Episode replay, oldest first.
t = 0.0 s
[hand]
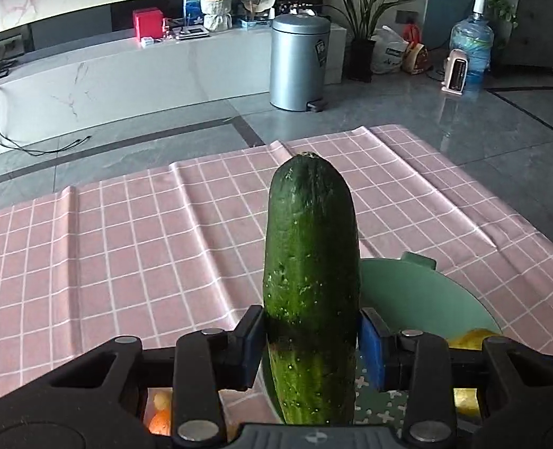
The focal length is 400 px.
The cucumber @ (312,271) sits 12.5 centimetres from the camera.
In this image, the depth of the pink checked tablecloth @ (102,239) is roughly 46.5 centimetres.
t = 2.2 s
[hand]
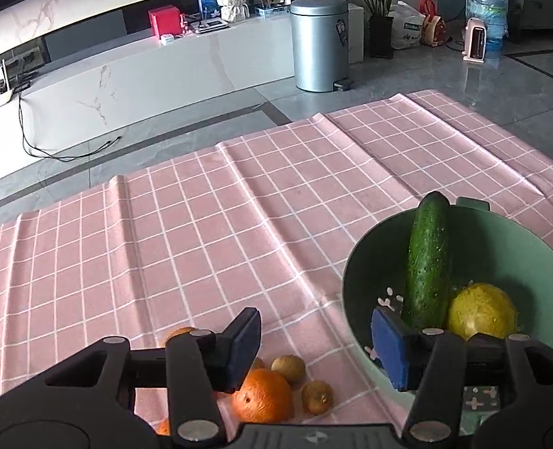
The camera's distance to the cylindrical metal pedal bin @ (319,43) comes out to 151.4 centimetres.
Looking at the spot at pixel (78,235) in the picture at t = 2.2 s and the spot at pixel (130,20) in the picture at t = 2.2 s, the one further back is the spot at pixel (130,20) in the picture at t = 2.2 s.
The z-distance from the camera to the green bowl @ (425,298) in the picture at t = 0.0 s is 33.4 centimetres.
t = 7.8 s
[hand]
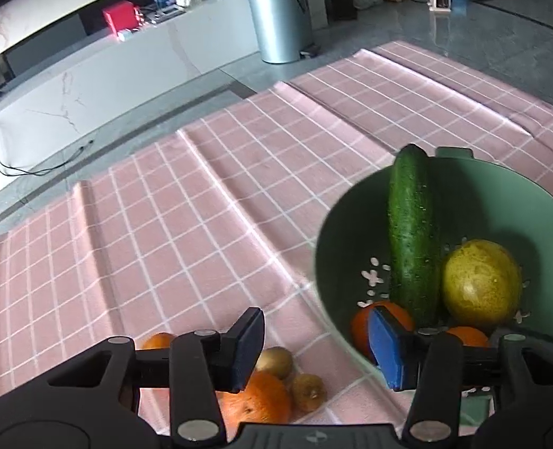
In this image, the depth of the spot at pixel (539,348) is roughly 8.0 centimetres.
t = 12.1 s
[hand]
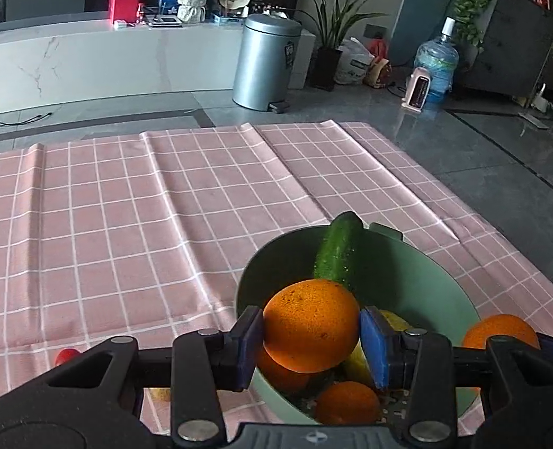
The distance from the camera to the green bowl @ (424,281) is 33.5 centimetres.
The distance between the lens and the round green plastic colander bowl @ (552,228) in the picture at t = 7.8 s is 24.7 centimetres.
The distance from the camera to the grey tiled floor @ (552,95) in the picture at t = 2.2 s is 156.4 centimetres.
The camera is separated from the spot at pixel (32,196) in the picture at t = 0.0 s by 122.1 centimetres.
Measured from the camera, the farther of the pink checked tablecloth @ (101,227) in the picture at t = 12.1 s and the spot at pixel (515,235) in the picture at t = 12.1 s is the spot at pixel (515,235) in the picture at t = 12.1 s.
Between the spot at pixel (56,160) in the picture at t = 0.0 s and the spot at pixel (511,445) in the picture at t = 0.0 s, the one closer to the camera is the spot at pixel (511,445) in the picture at t = 0.0 s.
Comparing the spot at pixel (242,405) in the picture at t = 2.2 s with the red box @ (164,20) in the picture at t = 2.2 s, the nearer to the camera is the spot at pixel (242,405) in the picture at t = 2.2 s.
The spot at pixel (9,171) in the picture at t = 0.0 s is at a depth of 132.9 centimetres.
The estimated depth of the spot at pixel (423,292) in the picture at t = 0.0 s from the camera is 33.4 centimetres.
